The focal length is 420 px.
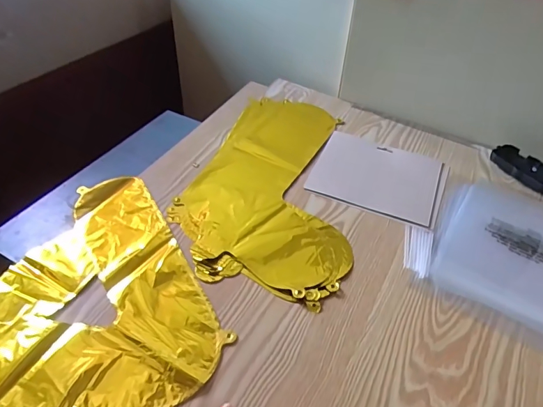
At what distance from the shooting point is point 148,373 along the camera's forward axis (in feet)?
1.428

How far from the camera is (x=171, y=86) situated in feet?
4.183

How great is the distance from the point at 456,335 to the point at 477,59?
0.484 metres

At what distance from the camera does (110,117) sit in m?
1.178

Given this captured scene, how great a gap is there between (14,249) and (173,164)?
25.9 cm

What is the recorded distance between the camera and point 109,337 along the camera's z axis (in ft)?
1.522

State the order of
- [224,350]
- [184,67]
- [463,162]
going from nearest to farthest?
1. [224,350]
2. [463,162]
3. [184,67]

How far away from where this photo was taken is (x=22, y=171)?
1029 mm

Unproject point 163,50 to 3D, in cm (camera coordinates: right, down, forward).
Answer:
(-31.4, -44.4, 122.2)

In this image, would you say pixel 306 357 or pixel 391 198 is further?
pixel 391 198

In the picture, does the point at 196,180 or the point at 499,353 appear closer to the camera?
the point at 499,353

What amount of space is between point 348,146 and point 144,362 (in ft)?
1.611

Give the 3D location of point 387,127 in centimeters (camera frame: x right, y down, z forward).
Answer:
(22.0, -14.5, 80.4)

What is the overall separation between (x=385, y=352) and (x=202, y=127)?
0.499 meters

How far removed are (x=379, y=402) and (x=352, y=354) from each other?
5.6cm

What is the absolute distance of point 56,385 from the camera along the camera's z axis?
0.422 meters

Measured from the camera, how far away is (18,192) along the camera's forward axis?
1.041m

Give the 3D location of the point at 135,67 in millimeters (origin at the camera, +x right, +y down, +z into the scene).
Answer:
(-383, -384, 1185)

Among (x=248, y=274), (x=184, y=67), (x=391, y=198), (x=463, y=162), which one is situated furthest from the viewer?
(x=184, y=67)

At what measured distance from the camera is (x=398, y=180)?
2.274 feet

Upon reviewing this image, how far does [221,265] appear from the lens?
0.547 m

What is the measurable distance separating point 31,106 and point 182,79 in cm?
37.8

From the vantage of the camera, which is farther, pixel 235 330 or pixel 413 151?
pixel 413 151
